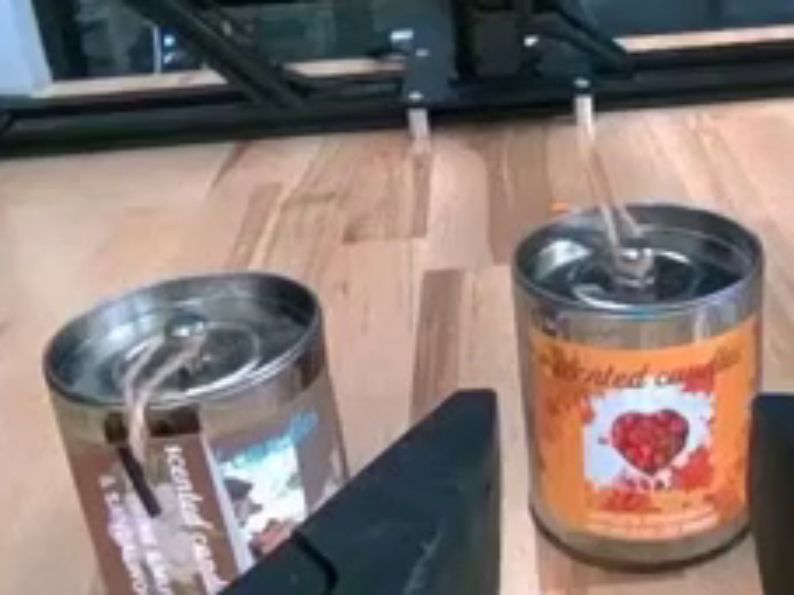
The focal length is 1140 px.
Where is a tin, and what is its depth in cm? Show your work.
Pixel: (201, 481)
Endpoints: (77, 484), (333, 413)
Size in the image = √((333 − 77)² + (484 − 413)²) = 266 px
Actual size ≈ 6.9 cm
Depth = focal length × actual size ÷ size in the image = 1140 × 6.9 ÷ 266 = 29.6 cm
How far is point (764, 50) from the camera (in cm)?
84.4
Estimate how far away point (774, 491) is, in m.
0.095
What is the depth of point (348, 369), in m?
0.483
